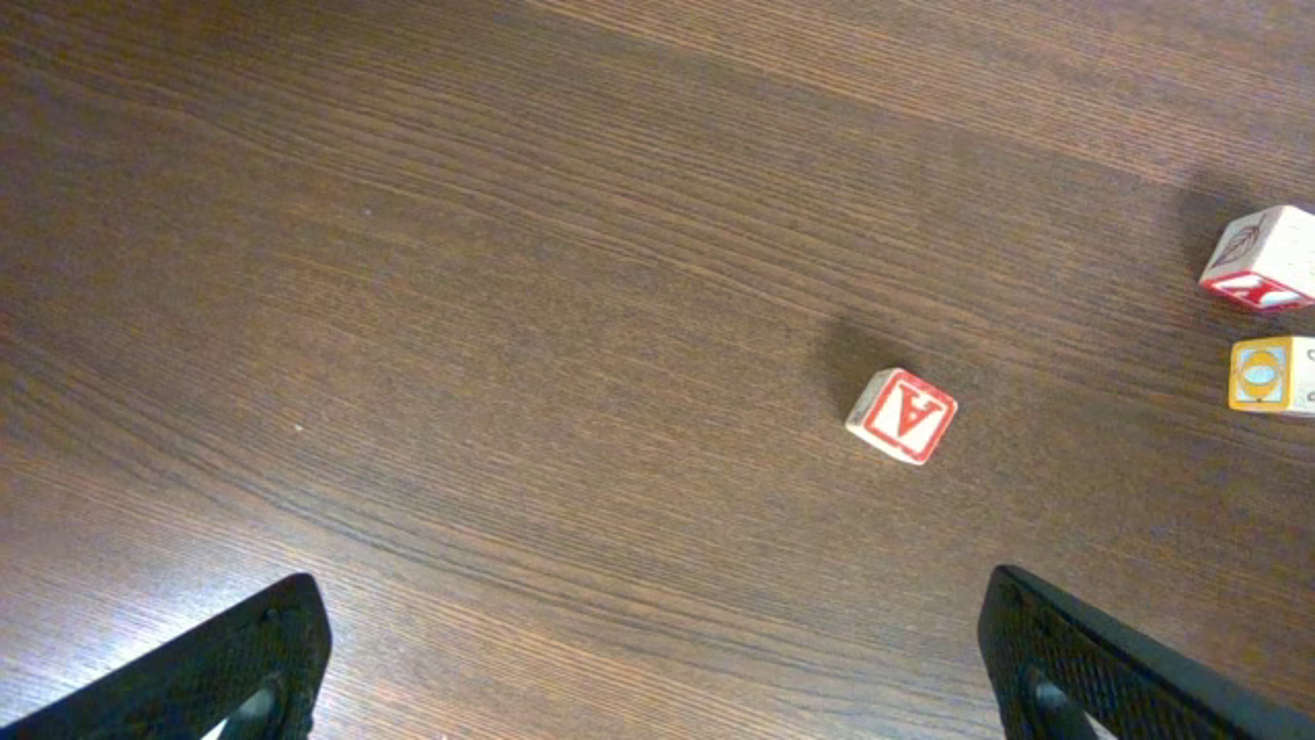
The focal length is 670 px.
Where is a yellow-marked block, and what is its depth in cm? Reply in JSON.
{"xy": [1270, 377], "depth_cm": 27.2}
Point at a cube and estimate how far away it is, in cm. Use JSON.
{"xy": [900, 414], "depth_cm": 27.1}
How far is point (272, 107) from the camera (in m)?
0.327
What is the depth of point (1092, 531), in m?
0.293
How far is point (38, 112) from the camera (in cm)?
33.4
